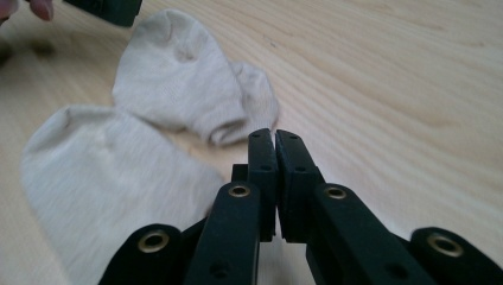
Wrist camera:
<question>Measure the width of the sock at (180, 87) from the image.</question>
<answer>Approximately 6.2 cm.</answer>
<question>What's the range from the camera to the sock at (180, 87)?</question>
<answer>Maybe 16.9 cm.</answer>
